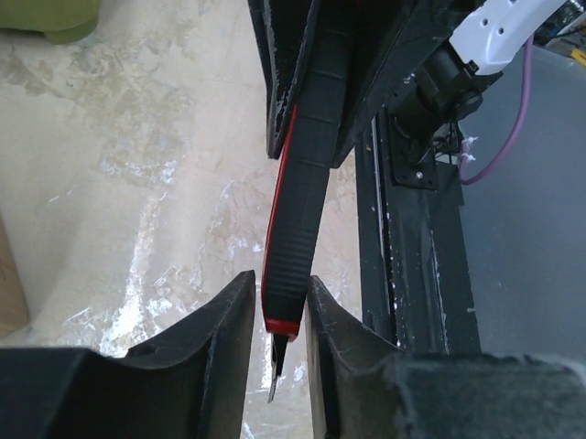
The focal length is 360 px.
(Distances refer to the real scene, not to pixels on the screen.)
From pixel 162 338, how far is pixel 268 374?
0.29 metres

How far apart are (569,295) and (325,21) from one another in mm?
555

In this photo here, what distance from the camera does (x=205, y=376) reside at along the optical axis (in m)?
0.07

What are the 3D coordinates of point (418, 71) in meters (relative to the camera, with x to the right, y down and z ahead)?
(0.144, -0.180, 0.424)

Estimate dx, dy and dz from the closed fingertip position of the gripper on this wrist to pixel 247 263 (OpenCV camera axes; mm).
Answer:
(-46, 19, 228)

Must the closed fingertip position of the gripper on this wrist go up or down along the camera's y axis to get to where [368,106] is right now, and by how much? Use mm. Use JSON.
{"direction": "up", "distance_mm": 66}

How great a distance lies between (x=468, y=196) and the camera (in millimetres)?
508

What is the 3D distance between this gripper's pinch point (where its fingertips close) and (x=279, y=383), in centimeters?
23.4

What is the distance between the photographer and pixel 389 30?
0.11 meters

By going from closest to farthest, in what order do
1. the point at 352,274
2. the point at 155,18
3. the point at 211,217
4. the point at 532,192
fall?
1. the point at 211,217
2. the point at 352,274
3. the point at 155,18
4. the point at 532,192

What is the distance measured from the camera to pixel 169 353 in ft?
0.23

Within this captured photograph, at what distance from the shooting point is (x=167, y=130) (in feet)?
1.32

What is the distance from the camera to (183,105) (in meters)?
0.42

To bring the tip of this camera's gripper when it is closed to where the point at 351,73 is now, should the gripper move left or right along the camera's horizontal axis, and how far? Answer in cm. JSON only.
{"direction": "right", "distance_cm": 2.7}

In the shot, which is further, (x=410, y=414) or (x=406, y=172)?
(x=406, y=172)

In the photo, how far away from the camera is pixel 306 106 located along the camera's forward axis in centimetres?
12.5

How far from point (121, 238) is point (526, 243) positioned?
0.53 metres

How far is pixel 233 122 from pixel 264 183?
0.290 ft

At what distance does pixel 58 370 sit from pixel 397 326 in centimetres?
40.6

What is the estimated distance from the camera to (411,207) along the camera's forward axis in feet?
1.54

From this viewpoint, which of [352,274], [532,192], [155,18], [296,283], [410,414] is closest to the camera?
[410,414]

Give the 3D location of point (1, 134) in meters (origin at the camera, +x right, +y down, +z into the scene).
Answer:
(-0.290, -0.085, 0.344)

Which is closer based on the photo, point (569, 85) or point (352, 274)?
point (352, 274)

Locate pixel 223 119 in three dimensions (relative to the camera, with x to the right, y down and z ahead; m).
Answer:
(-0.091, -0.125, 0.432)

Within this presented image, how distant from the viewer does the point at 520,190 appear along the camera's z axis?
54.8 centimetres

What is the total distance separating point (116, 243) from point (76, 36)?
25.3cm

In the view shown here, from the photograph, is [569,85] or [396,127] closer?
[396,127]
